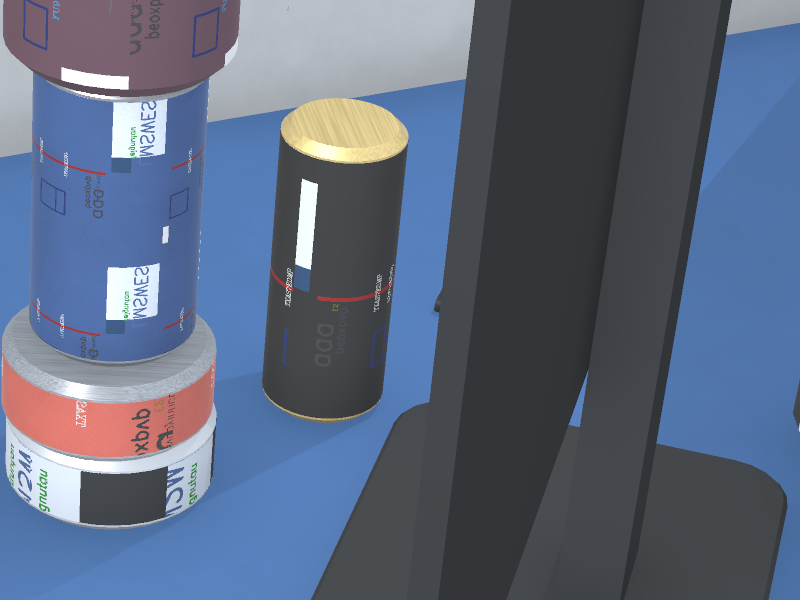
the can at pixel (115, 221) z-depth (millimeters) ... 941
the spot at pixel (250, 309) distance from lens (millimeters) ... 1161
lens-to-spot at pixel (569, 551) distance (millimeters) ... 948
the spot at pixel (201, 46) z distance from camera (millimeters) ... 907
